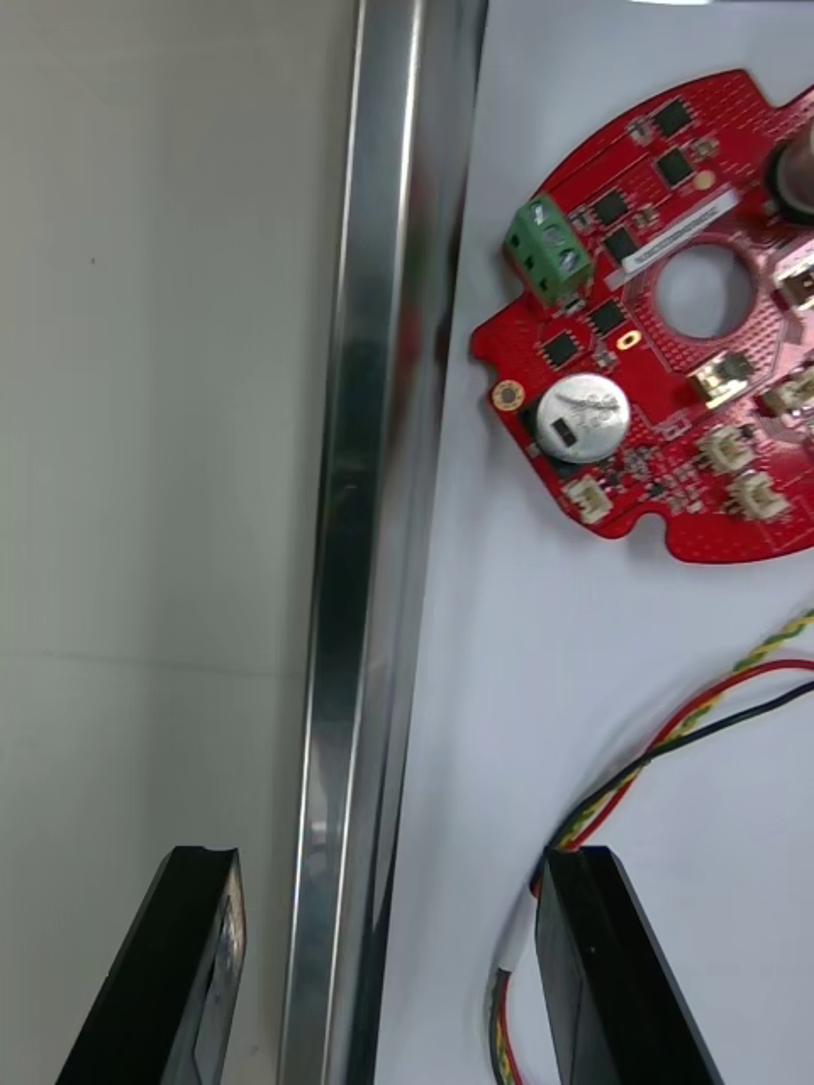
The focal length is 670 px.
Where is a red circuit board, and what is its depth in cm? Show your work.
Position in the image: (730, 133)
Opposite edges: (642, 104), (642, 514)
Size in pixels = 514 - 104 = 410 px
Physical size ≈ 7.8 cm
Distance = focal length * physical size / size in pixels = 670 * 7.8 / 410 = 12.7 cm
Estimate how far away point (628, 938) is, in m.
0.087
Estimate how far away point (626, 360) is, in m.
0.131
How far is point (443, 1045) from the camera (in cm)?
18.4
